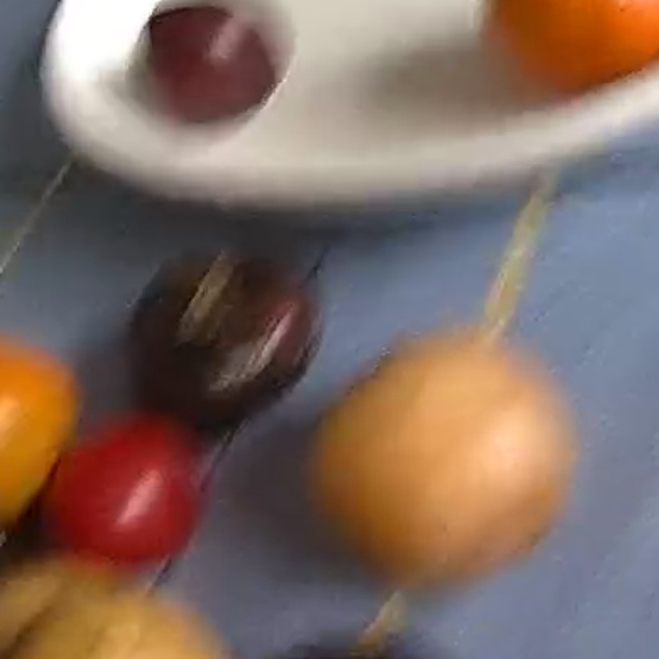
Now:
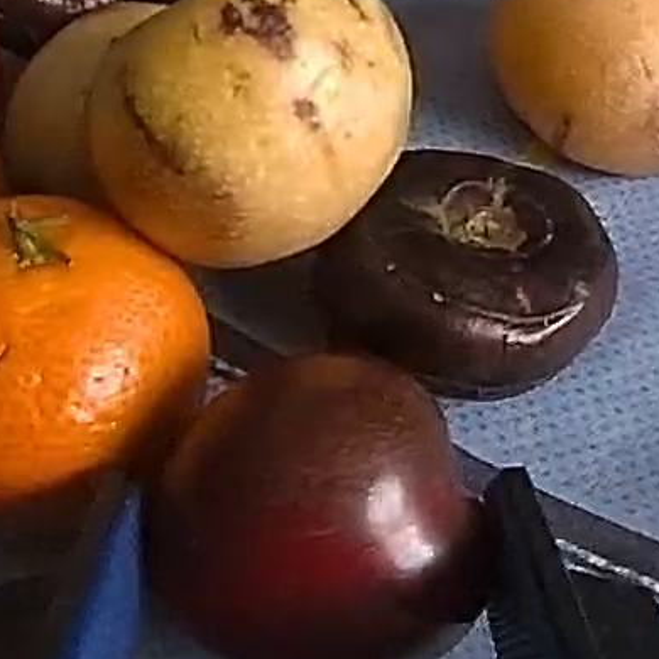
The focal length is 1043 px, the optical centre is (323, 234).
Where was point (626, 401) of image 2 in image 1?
out of view
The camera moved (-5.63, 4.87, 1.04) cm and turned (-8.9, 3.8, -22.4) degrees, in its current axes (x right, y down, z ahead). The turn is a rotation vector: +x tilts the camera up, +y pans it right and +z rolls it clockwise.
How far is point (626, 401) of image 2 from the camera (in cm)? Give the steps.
Same point in image 1: out of view, so can't triangulate
Depth by eye ~ 15.1 cm
